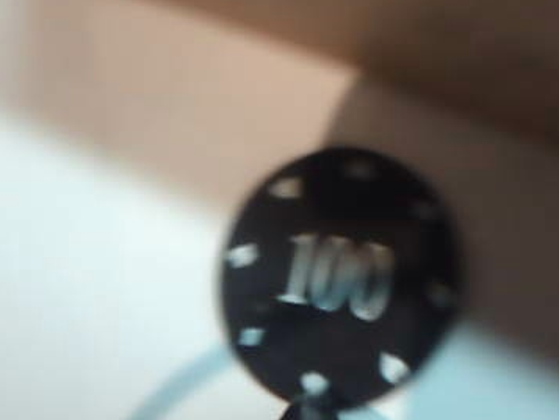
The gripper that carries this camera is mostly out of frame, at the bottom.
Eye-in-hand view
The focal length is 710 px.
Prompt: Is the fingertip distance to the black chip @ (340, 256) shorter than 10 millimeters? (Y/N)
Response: N

